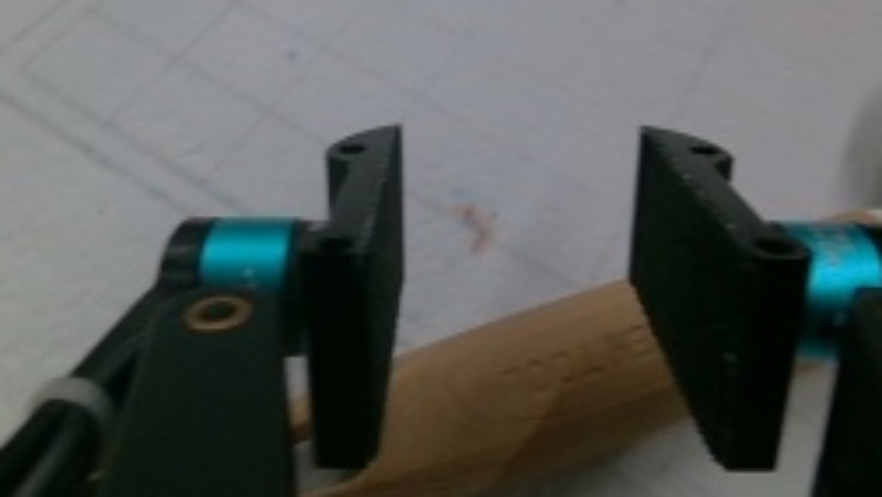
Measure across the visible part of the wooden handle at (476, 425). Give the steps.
Physical span: about 2.4 cm
Edge pixels: (448, 340), (498, 489)
Span in the image = sqrt((498 - 448)^2 + (489 - 340)^2) = 157 px
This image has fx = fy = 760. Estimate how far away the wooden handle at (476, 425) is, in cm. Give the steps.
Distance from the camera = focal length * physical span / span in the image = 760 * 2.4 / 157 = 11.6 cm
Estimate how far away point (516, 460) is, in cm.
11.7
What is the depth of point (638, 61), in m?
0.170
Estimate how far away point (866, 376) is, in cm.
6.3
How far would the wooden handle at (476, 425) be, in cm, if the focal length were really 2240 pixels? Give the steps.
Distance from the camera = focal length * physical span / span in the image = 2240 * 2.4 / 157 = 34.2 cm
